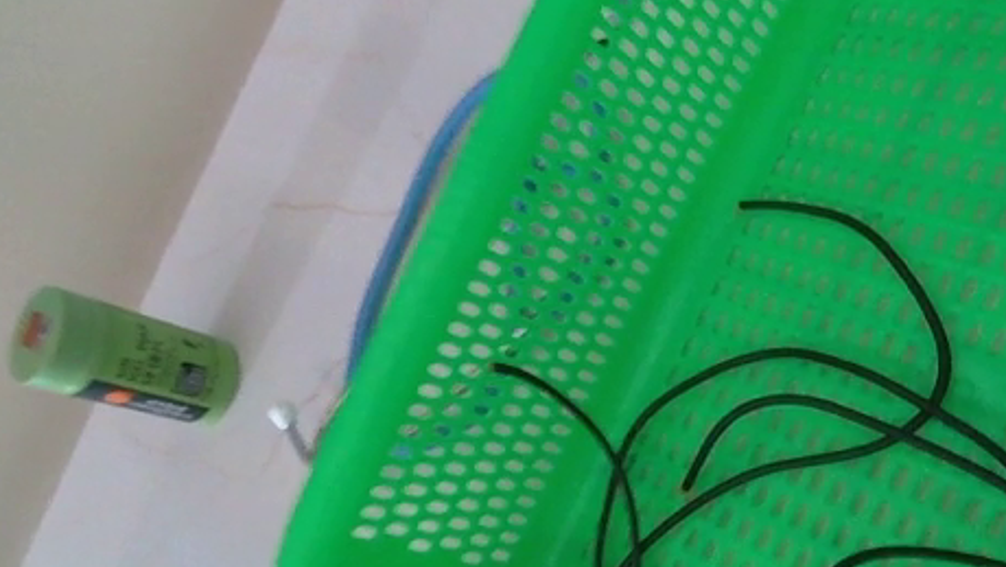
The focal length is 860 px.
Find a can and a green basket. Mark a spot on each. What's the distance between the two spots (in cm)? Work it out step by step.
Can: at (84, 349), depth ≈ 40.9 cm
Green basket: at (847, 5), depth ≈ 29.7 cm
Gap across the image ≈ 33.1 cm
Depth gap = 40.9 − 29.7 = 11.2 cm
Straight-line distance = √(gap across the image² + depth gap²) = √(33.1² + 11.2²) = 34.9 cm
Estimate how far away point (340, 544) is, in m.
0.273
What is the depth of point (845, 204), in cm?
28.0
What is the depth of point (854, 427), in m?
0.261
